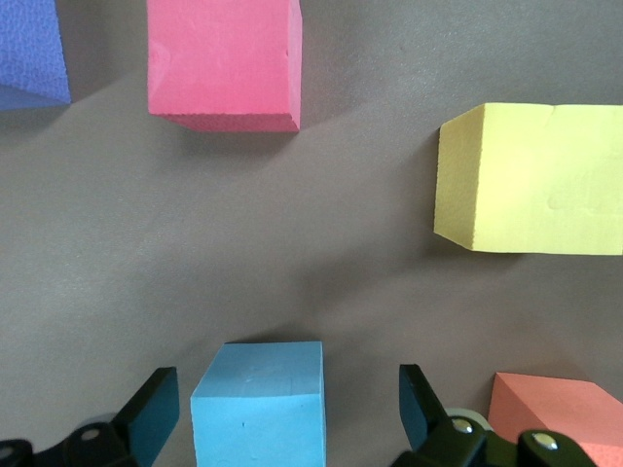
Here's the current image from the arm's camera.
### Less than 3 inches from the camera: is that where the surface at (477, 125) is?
no

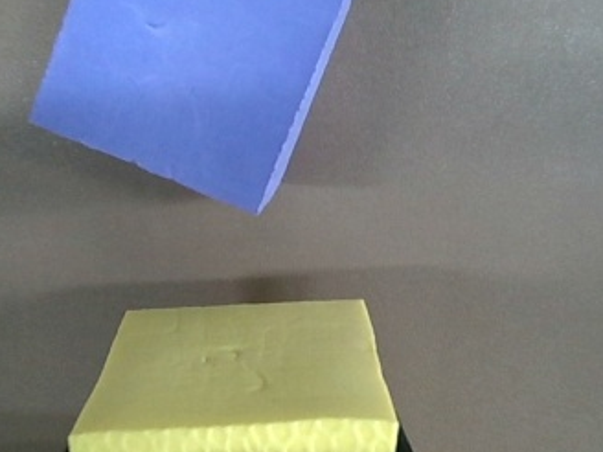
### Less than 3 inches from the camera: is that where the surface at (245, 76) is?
no

